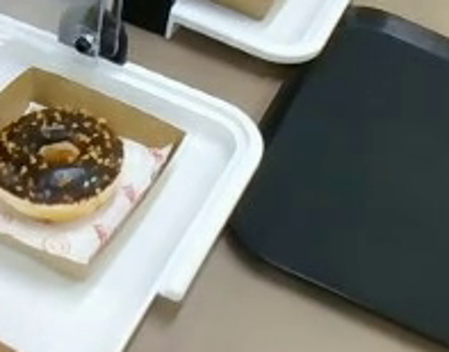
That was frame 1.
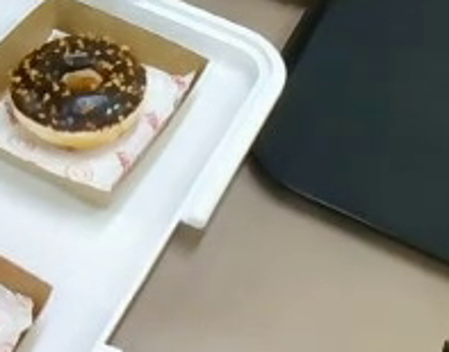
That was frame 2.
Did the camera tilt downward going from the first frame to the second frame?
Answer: Yes
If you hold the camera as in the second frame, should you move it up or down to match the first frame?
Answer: Up
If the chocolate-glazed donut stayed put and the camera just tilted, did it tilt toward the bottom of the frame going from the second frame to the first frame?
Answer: No
